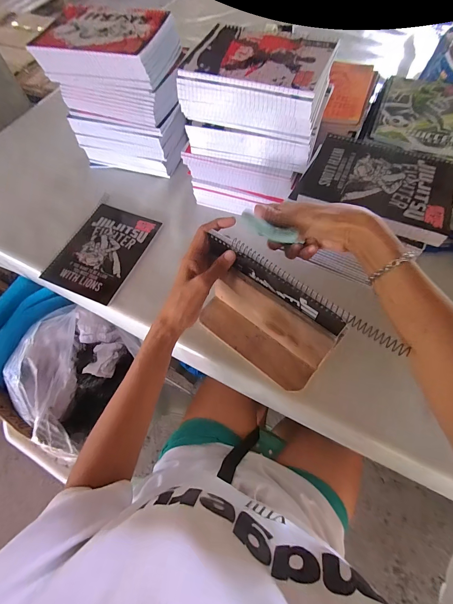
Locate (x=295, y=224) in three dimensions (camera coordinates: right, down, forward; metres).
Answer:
(0.074, -0.083, 0.313)

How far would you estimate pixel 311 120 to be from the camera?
393 millimetres

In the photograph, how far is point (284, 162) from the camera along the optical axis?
463 millimetres

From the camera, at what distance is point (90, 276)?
51.7 cm

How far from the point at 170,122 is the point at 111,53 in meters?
0.129

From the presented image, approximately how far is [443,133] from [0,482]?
1597 millimetres

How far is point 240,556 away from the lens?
0.731ft

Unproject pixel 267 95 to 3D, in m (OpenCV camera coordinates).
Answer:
(0.055, -0.278, 0.392)

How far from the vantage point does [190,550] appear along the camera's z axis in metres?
0.216

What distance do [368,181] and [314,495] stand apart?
50.8 cm

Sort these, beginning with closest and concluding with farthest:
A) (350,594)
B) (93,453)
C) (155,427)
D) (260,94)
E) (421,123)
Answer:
(350,594) → (93,453) → (260,94) → (421,123) → (155,427)

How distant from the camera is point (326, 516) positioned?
47.5cm

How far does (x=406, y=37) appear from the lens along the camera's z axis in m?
0.770

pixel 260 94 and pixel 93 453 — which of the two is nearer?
pixel 93 453

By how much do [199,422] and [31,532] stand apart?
370 millimetres

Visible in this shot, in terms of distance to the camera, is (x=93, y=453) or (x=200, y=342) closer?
(x=93, y=453)

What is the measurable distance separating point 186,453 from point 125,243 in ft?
1.313

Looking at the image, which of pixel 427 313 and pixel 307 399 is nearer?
pixel 427 313

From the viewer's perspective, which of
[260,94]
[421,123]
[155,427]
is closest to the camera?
[260,94]

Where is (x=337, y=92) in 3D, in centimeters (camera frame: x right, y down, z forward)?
(20.6, -38.6, 53.9)

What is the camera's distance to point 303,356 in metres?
0.416

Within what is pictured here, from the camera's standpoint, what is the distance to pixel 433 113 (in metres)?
0.503

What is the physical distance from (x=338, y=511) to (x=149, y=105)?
75.6 centimetres
